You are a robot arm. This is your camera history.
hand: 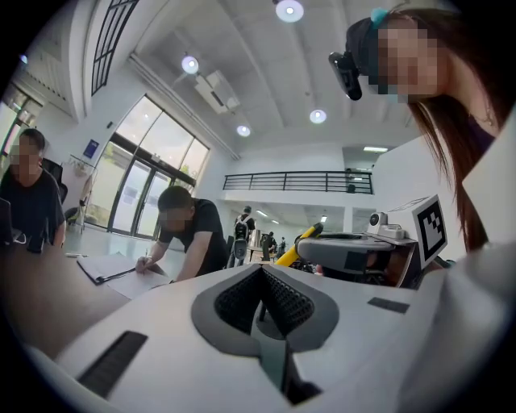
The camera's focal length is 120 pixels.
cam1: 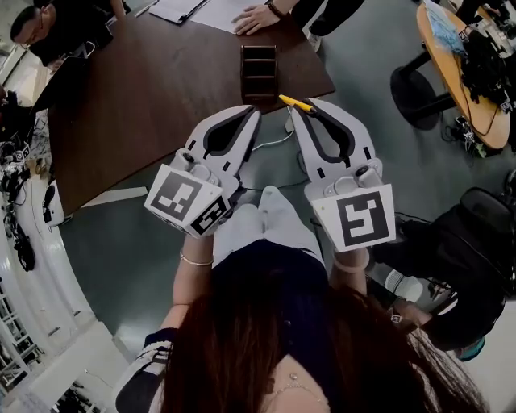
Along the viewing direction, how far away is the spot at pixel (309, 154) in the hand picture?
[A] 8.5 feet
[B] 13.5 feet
[B] 13.5 feet
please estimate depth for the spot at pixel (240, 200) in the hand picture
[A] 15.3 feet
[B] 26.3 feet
[A] 15.3 feet
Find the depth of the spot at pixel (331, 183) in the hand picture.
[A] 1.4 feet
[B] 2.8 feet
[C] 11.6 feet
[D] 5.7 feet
[C] 11.6 feet
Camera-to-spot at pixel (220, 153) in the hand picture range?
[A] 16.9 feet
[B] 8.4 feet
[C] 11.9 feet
[A] 16.9 feet
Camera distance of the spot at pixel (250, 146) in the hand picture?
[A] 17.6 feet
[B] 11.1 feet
[A] 17.6 feet
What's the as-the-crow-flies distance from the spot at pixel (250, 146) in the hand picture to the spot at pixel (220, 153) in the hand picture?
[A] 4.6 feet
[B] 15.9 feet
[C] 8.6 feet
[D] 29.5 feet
[A] 4.6 feet
